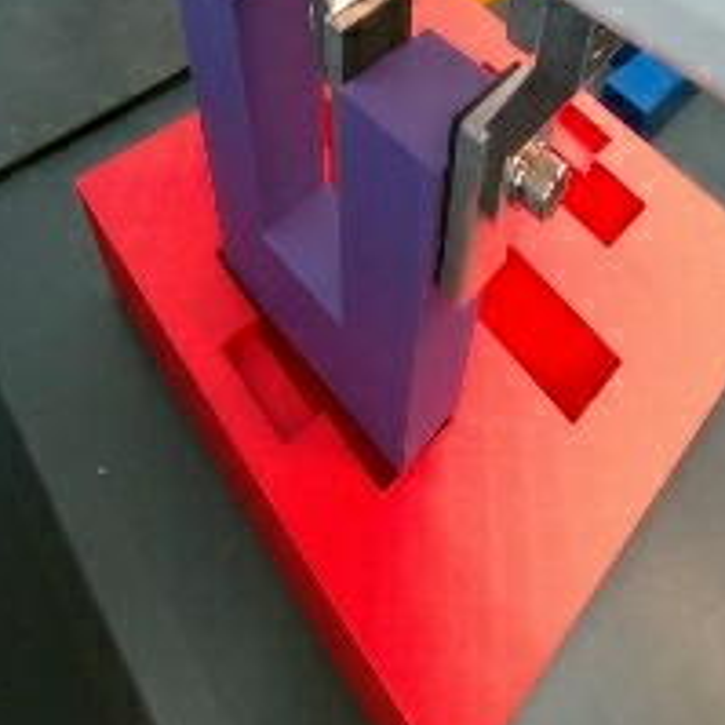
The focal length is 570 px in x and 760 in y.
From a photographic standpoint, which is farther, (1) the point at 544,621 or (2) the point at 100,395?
(2) the point at 100,395

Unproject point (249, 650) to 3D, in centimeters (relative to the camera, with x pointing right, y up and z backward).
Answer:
(-4.3, -8.1, -22.0)

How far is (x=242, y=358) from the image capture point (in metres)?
0.226

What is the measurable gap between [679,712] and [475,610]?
104 mm

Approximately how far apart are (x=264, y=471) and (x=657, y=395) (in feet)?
0.488

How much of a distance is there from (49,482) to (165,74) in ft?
0.669

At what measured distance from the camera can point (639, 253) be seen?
9.71 inches

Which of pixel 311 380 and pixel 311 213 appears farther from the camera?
pixel 311 380

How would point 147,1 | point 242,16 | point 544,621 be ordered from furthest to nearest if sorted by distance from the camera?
1. point 147,1
2. point 544,621
3. point 242,16

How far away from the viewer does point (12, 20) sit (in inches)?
12.14

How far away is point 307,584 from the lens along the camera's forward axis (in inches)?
7.71

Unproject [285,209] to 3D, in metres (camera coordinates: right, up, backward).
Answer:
(-0.027, 0.041, -0.205)

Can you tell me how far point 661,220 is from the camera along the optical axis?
0.256 meters

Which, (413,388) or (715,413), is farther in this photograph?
(715,413)

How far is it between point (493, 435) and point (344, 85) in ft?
0.367

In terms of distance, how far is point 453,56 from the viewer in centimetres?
13.8

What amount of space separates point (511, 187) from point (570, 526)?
0.354 feet

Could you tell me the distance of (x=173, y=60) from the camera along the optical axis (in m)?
0.353

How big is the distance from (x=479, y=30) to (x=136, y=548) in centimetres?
26.2

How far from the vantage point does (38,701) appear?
0.541 ft

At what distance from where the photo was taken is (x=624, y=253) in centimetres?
24.6

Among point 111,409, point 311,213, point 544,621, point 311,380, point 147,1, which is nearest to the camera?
point 544,621

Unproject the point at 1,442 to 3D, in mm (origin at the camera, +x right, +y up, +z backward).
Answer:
(-146, -24, -234)
